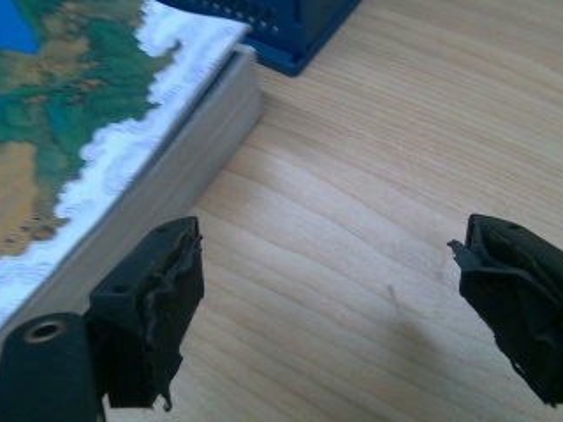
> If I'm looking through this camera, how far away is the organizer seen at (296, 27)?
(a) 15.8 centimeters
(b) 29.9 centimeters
(a)
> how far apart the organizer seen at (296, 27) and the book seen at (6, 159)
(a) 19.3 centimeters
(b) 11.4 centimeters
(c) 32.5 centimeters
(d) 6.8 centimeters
(b)
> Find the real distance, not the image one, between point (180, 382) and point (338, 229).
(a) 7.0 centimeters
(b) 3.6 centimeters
(a)
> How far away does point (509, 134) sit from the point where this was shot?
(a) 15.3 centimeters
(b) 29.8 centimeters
(a)
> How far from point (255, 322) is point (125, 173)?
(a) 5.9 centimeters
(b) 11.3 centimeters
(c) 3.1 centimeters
(a)
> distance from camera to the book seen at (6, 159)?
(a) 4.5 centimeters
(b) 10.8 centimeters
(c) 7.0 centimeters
(b)
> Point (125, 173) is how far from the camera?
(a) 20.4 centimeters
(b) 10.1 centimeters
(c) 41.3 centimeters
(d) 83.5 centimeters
(b)
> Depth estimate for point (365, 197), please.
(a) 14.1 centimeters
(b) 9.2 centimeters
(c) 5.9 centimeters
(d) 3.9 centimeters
(a)
